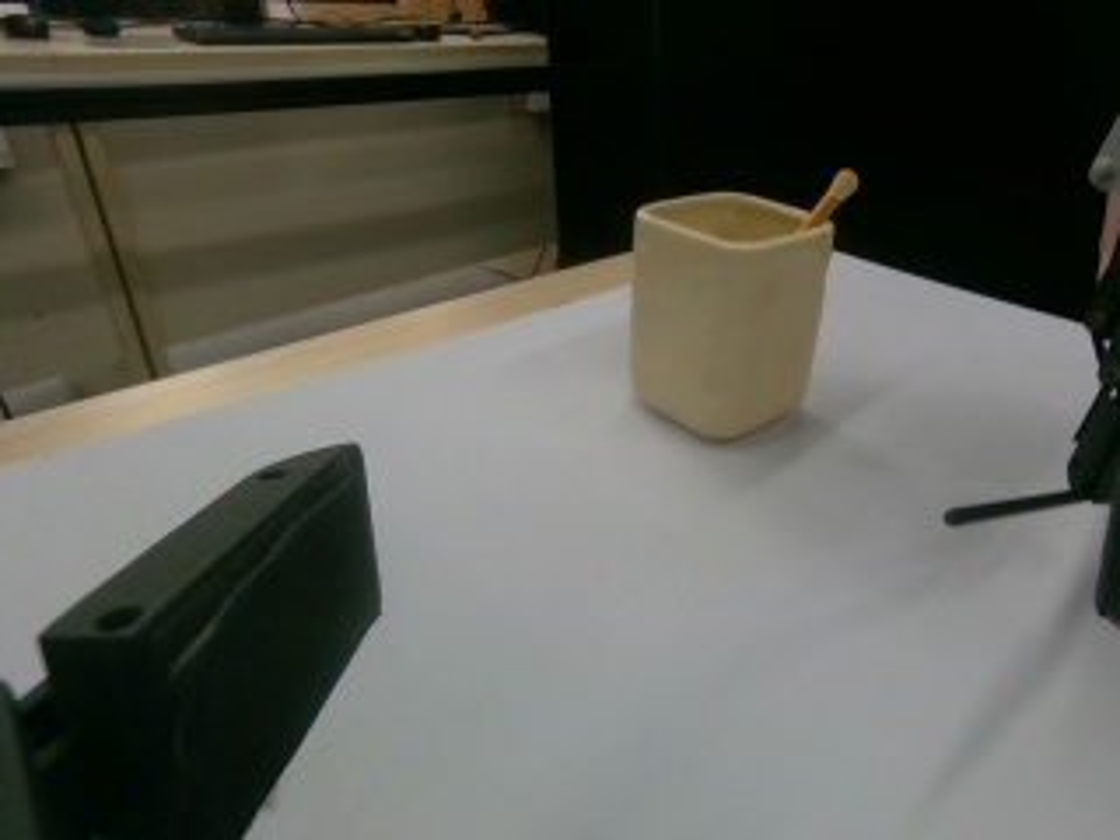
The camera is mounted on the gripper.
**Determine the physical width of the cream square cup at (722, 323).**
Maybe 9.8 cm.

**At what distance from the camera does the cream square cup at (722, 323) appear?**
Its depth is about 36.9 cm.

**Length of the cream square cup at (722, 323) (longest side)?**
Best guess, 13.8 cm.

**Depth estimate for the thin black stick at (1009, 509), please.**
Close to 36.6 cm.

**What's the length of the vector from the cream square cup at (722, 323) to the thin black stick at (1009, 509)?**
I get 16.5 cm.

